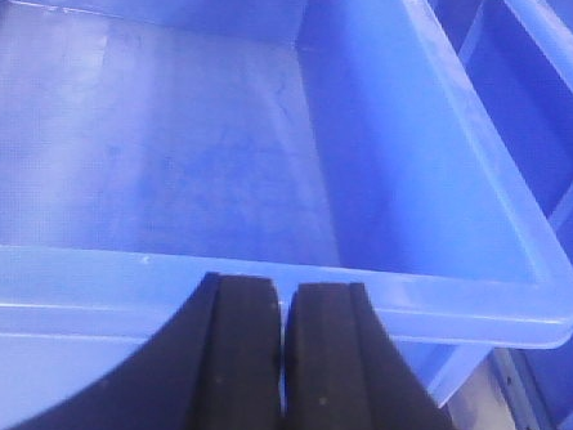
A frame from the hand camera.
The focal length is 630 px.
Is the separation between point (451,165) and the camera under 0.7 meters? Yes.
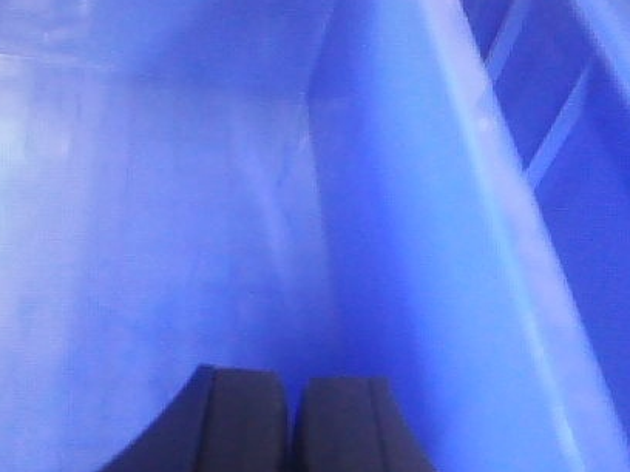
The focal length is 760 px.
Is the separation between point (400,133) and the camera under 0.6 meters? Yes.
